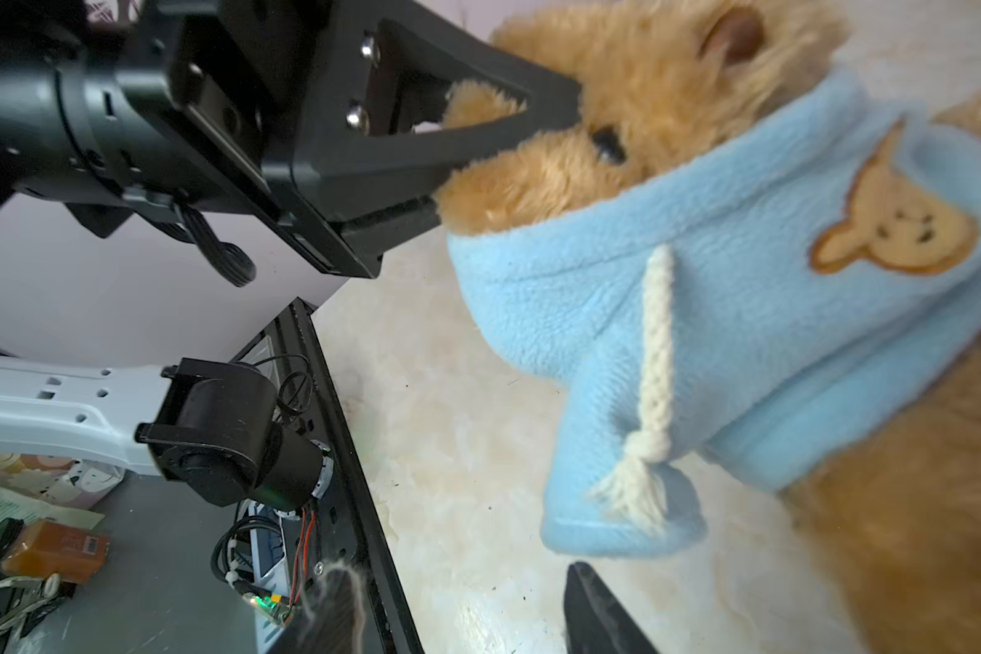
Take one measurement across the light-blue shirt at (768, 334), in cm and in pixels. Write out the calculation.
Physical size ≈ 7.7 cm
Edges: (693, 161), (822, 457)
Apparent size = √((822 - 693)² + (457 - 161)²) = 323 px
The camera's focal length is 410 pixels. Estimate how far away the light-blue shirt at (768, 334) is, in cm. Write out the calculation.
Depth = focal length × physical size / apparent size = 410 × 7.7 / 323 = 9.8 cm
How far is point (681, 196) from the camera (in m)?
0.091
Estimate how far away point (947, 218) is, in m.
0.089
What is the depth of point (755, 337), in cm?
9.7
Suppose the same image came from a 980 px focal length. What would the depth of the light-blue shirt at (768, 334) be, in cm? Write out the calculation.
Depth = focal length × physical size / apparent size = 980 × 7.7 / 323 = 23.4 cm
